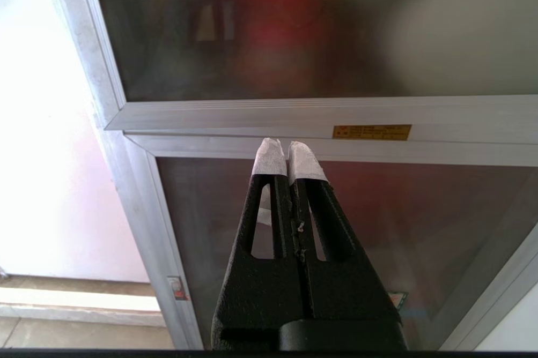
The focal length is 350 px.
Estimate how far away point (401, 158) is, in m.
0.41
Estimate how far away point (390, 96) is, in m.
0.37
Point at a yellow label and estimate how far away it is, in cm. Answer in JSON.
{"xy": [360, 132], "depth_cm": 39.4}
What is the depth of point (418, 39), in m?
0.33
